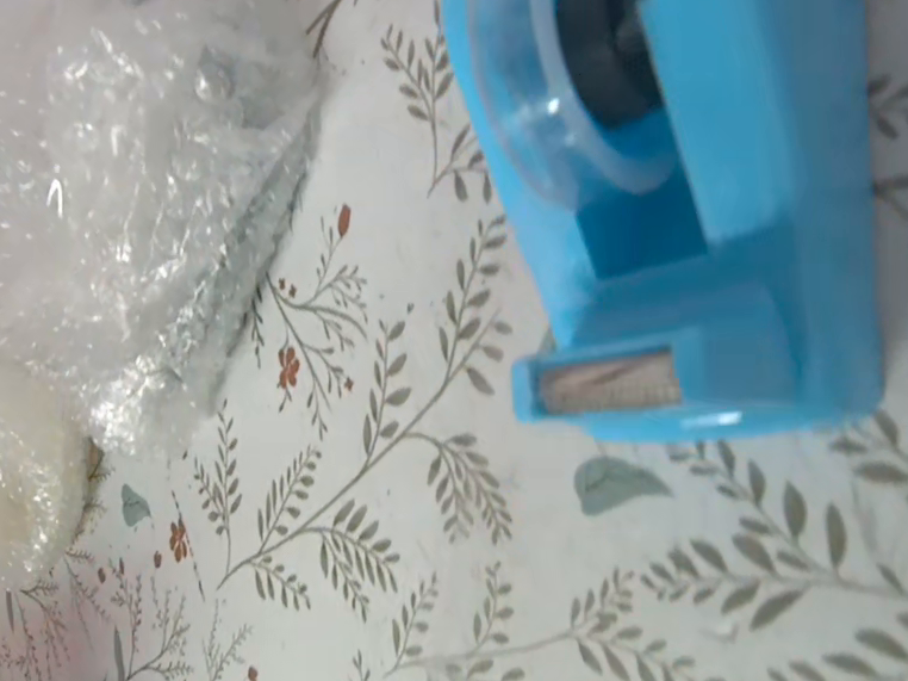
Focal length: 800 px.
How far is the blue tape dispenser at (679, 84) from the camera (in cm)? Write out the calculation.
Actual size ≈ 6.2 cm
Edges: (464, 97), (865, 73)
Apparent size = √((865 − 464)² + (97 − 73)²) = 402 px
Depth = focal length × actual size ÷ apparent size = 800 × 6.2 ÷ 402 = 12.3 cm
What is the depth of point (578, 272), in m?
0.143
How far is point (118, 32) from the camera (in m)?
0.199
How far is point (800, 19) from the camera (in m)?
0.113
